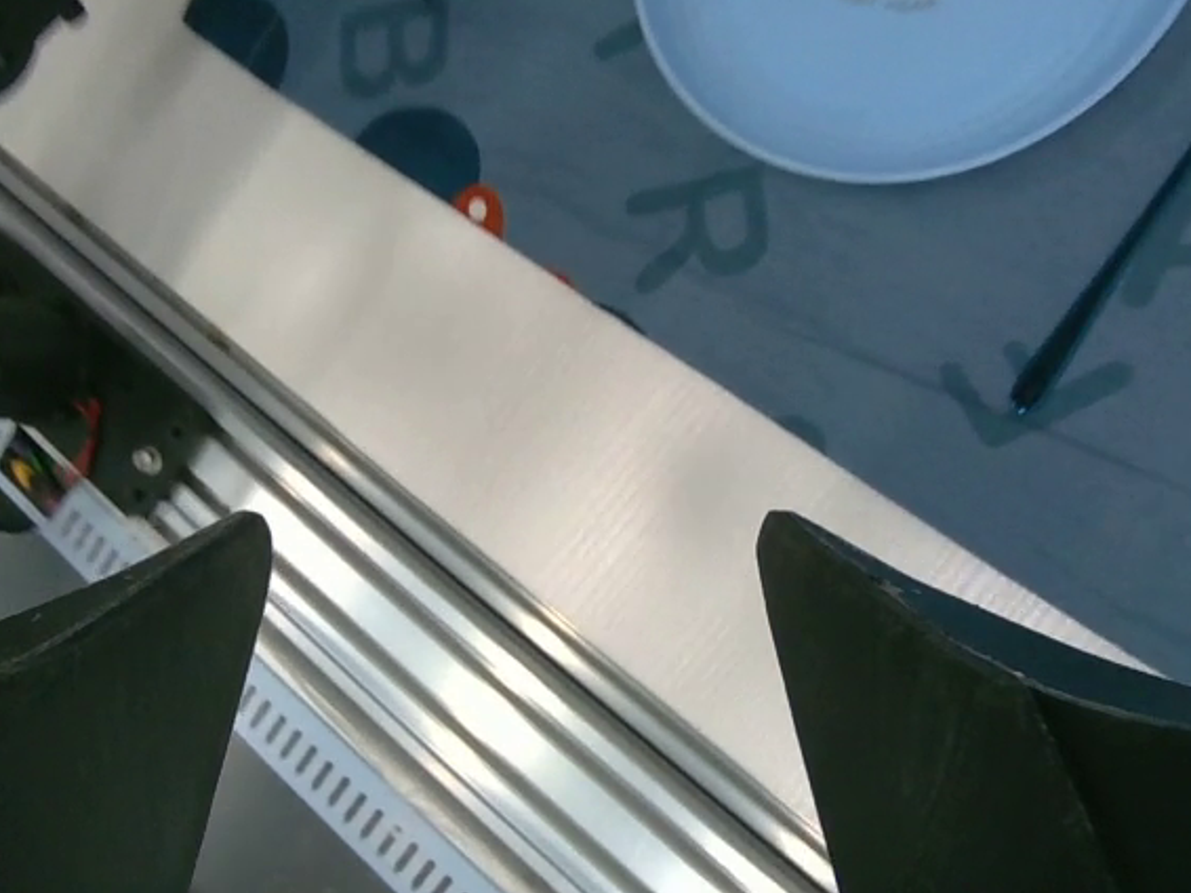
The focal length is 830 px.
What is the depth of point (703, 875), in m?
0.344
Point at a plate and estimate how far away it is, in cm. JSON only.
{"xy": [857, 43], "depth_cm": 32.4}
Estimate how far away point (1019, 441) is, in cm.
30.8
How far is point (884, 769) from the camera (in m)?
0.100
